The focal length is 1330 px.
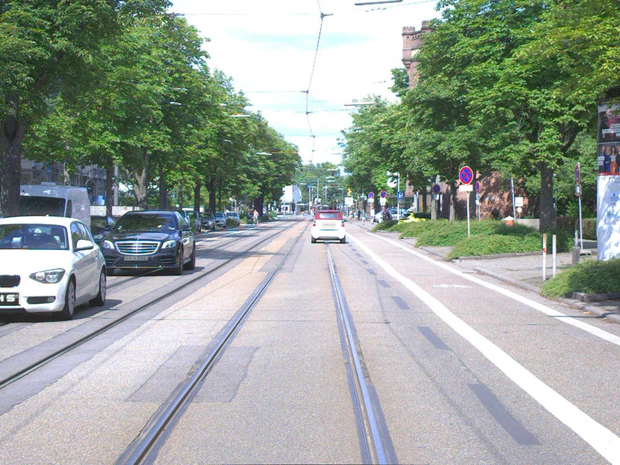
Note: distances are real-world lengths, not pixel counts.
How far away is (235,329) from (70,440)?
8.22m

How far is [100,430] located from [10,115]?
85.9ft

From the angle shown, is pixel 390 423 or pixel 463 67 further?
pixel 463 67

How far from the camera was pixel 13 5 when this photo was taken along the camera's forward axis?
125 ft

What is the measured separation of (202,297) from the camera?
897 inches

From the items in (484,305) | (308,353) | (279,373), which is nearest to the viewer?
(279,373)

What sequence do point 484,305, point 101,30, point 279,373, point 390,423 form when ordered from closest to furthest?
point 390,423
point 279,373
point 484,305
point 101,30

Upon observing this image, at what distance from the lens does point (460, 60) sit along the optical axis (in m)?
47.5

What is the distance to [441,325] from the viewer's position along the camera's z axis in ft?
58.8

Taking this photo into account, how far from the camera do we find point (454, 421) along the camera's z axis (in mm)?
9756

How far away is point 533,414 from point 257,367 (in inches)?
132

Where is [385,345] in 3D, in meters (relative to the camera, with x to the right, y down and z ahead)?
(0.85, 1.26, 14.89)

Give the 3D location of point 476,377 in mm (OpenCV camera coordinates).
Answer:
(1535, 1327, 12268)

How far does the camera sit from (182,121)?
6982cm

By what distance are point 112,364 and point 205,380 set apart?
1.48 m

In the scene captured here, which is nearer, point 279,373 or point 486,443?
point 486,443

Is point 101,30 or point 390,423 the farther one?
point 101,30

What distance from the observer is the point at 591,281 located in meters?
23.8

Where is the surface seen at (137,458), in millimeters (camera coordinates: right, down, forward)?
(-1051, 1367, 8097)

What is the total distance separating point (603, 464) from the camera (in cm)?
806

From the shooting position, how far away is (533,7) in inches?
1677

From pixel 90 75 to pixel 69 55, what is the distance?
6.52ft

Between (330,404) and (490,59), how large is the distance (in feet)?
115
